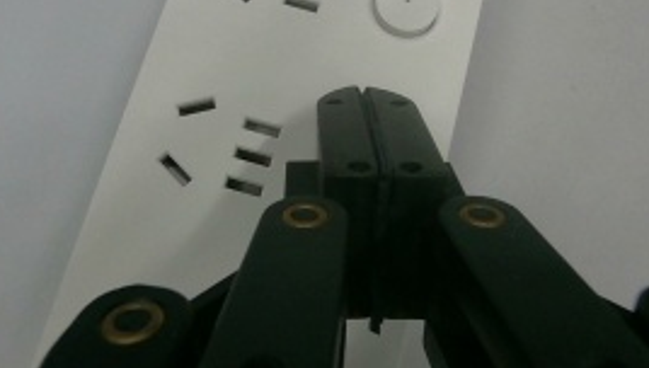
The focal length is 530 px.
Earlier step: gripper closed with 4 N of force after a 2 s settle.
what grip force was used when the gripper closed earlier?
The gripper closed with 4 N of force.
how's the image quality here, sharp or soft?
Slightly soft and grainy
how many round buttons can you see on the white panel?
One
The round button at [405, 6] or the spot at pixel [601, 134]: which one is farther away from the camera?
the spot at pixel [601, 134]
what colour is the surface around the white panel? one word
Grey
